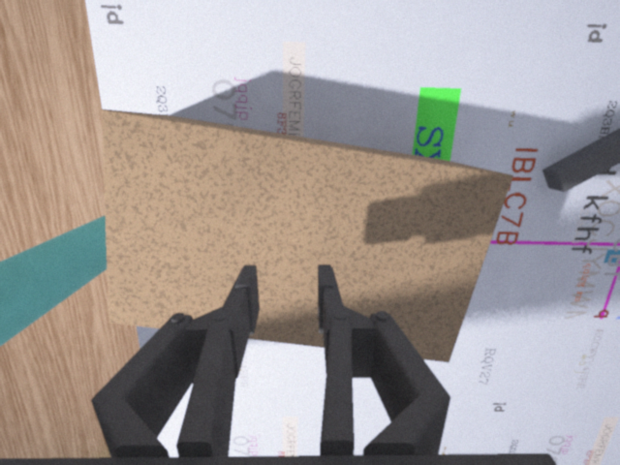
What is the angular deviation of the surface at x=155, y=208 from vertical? about 90°
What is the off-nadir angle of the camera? about 18°
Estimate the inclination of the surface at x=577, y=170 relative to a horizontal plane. about 0°
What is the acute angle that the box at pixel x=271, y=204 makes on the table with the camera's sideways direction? about 9°
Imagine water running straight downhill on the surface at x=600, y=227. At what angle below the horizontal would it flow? about 0°
